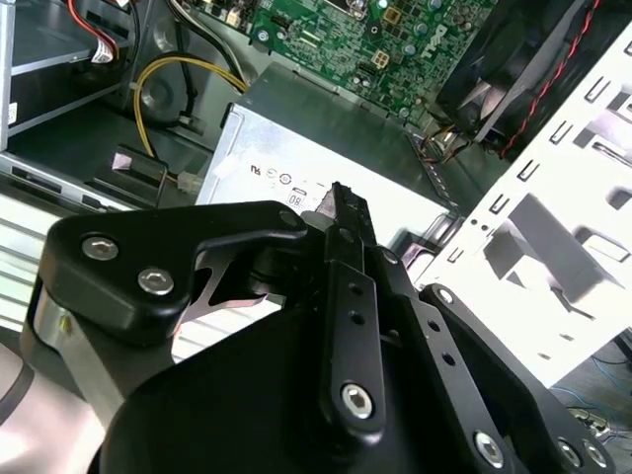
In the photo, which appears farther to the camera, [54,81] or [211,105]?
[211,105]

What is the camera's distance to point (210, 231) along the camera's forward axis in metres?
0.095

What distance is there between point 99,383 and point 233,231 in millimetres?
45

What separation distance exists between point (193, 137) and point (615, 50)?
0.314 meters

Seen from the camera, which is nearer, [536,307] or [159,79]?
[159,79]

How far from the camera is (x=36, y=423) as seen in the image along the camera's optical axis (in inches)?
14.87

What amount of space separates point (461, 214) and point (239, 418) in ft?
0.629

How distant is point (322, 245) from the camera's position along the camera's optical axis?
11.8 centimetres

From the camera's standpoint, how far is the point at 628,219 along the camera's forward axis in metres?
0.387

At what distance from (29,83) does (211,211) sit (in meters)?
0.194

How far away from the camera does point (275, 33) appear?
1.007ft

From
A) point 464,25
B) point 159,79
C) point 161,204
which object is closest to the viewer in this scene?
point 161,204

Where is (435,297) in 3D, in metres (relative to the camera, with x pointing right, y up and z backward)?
(0.036, -0.019, -0.116)

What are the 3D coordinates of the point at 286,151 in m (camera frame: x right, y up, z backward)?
(-0.015, 0.044, -0.210)

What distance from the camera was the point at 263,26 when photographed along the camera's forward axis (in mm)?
305

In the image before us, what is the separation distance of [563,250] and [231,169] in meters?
0.266

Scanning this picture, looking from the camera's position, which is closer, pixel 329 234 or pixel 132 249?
pixel 132 249

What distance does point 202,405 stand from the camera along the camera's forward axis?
61mm

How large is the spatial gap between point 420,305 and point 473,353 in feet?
0.062

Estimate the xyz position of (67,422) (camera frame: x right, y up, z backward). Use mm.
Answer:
(-248, -189, -387)

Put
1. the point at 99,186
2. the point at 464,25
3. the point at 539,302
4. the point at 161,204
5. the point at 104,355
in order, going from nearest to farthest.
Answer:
the point at 104,355 < the point at 99,186 < the point at 161,204 < the point at 464,25 < the point at 539,302

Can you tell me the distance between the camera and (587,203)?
381 mm

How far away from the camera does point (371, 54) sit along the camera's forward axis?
312 mm
